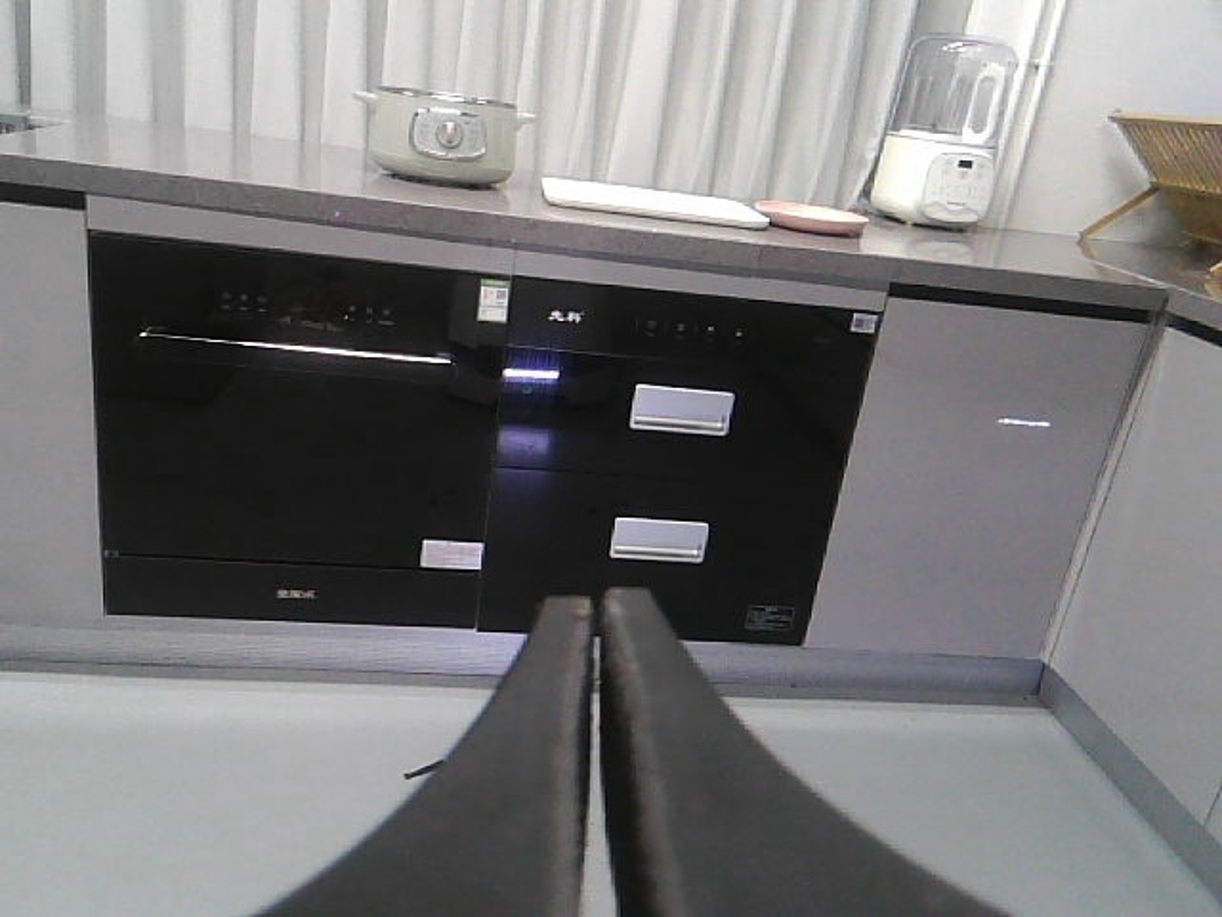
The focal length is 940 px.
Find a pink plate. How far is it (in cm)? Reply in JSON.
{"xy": [812, 214], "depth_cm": 163.8}
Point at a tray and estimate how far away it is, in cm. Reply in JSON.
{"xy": [653, 201], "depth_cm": 164.3}
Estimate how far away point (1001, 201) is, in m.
2.071
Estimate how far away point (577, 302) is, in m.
1.422
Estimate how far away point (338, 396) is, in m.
1.423
